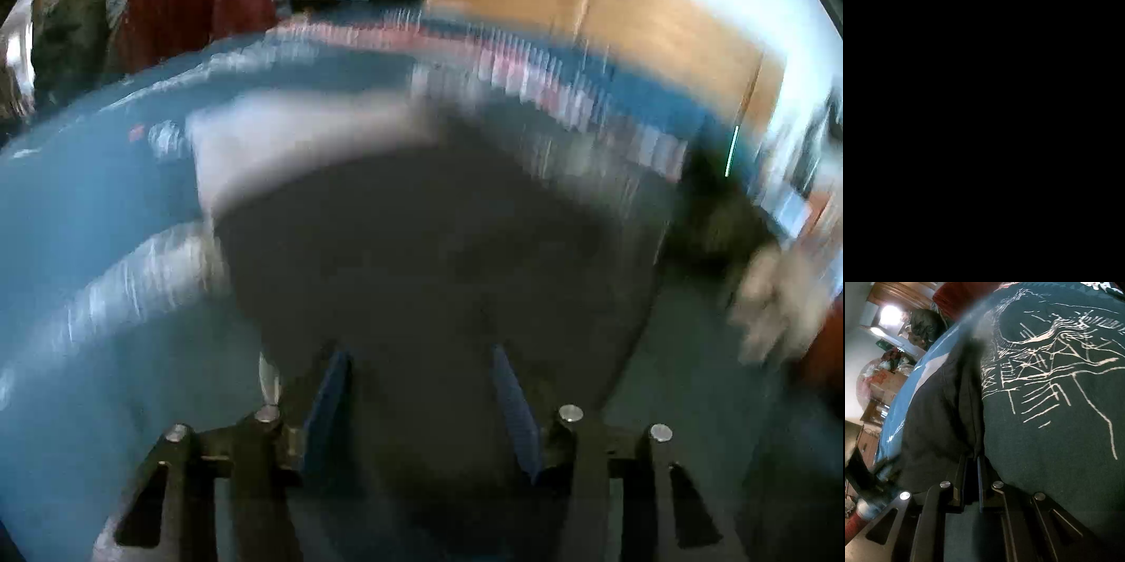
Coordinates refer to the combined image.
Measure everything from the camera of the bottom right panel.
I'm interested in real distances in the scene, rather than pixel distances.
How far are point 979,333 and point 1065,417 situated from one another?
0.856 feet

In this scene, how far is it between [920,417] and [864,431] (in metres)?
1.722

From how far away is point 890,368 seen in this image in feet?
5.513

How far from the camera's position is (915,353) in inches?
75.84

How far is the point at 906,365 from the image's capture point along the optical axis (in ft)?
6.098

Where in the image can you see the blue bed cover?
(901, 402)

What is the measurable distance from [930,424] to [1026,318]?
0.632 ft

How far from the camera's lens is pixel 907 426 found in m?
0.173

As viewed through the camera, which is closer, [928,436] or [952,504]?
[952,504]

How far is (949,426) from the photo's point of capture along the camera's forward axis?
138 mm

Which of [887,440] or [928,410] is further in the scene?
[887,440]

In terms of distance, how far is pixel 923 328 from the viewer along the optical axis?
3.387ft

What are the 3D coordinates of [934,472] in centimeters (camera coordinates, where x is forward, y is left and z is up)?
(12.3, 5.1, -5.1)

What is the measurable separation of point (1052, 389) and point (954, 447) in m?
0.102

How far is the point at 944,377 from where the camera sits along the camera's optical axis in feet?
0.604

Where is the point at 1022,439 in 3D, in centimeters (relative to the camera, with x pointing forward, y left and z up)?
(8.7, -2.6, -1.1)

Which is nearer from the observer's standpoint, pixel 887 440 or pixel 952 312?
pixel 887 440

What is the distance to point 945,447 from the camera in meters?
0.131

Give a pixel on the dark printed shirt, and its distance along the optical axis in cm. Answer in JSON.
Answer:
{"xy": [1052, 411], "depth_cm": 7.7}
